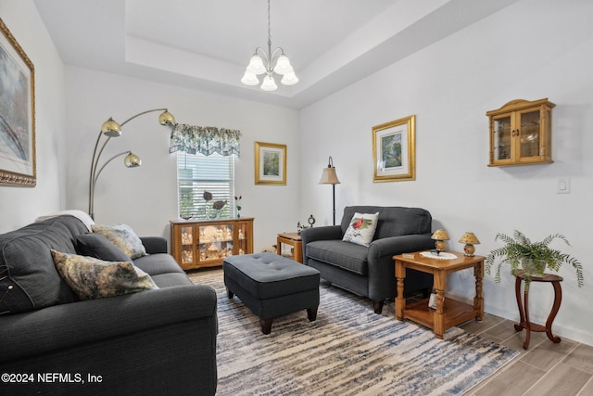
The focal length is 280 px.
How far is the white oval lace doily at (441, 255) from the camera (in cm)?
244.7
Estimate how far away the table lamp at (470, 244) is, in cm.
233.2
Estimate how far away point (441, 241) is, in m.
2.41
